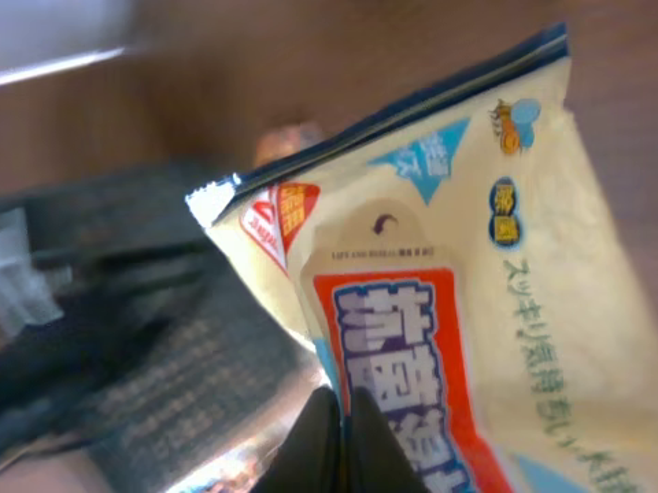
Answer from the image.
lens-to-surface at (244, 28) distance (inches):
14.0
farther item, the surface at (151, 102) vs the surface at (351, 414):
surface at (151, 102)
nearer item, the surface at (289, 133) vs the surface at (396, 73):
surface at (396, 73)
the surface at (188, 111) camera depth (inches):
22.8
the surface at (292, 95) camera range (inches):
13.3
